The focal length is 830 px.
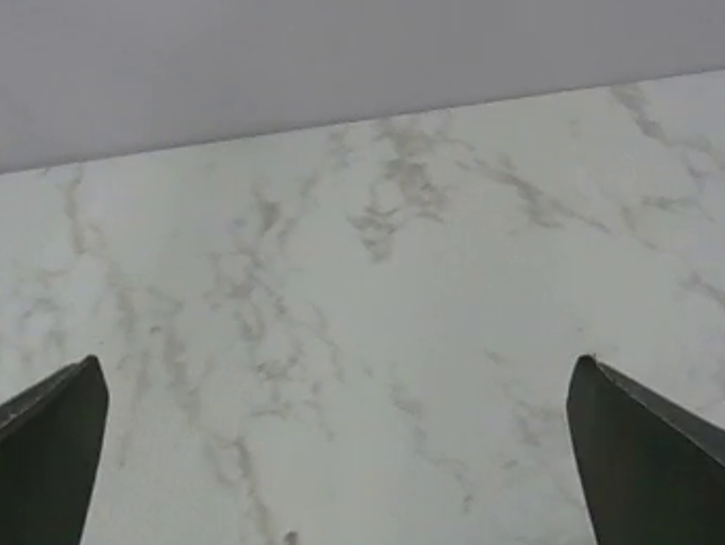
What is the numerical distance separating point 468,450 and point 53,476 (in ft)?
1.100

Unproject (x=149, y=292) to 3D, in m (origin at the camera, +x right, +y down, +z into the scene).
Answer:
(-0.145, 0.014, 0.559)

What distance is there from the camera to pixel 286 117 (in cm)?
61.8

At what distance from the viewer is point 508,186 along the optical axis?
0.543 meters

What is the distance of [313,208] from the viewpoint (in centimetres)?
57.2

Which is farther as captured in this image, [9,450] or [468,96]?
[468,96]

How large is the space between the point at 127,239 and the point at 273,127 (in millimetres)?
138

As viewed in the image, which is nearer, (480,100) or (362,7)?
(362,7)

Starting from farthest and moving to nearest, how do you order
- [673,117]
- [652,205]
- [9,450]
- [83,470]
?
1. [673,117]
2. [652,205]
3. [83,470]
4. [9,450]

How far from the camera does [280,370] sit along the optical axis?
496 mm

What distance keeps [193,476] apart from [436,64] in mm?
317

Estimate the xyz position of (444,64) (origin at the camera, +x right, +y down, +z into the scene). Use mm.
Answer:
(57, -144, 572)

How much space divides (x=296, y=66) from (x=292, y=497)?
299mm

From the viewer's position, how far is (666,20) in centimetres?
53.5

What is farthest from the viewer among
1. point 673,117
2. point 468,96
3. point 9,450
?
point 468,96

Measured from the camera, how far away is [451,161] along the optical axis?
0.568m

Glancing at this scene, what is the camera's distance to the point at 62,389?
0.130 metres

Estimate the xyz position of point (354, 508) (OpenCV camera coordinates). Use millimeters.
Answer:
(-5, 123, 432)

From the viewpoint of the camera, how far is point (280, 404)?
48.1 centimetres

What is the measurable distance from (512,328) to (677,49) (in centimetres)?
23.2

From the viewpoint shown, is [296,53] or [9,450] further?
[296,53]

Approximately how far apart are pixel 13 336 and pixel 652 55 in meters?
0.475

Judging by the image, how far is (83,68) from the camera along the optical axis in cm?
59.4
